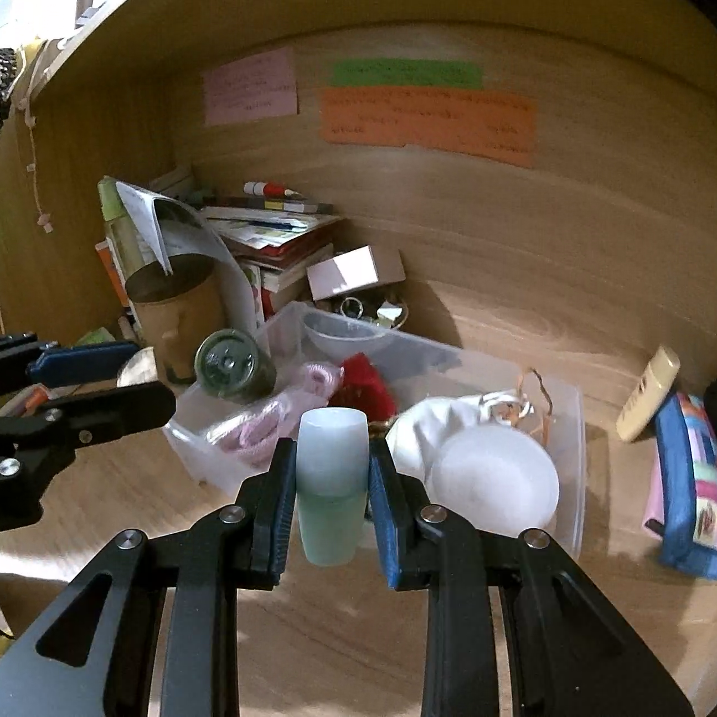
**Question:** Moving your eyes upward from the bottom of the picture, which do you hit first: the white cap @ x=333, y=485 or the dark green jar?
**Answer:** the white cap

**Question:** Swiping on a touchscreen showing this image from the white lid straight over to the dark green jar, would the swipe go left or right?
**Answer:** left

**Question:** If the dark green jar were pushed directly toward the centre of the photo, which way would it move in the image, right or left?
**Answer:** right

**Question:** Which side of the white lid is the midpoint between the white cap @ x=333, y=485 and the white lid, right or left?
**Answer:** left

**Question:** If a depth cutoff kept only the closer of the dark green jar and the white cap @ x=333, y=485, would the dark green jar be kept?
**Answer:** no

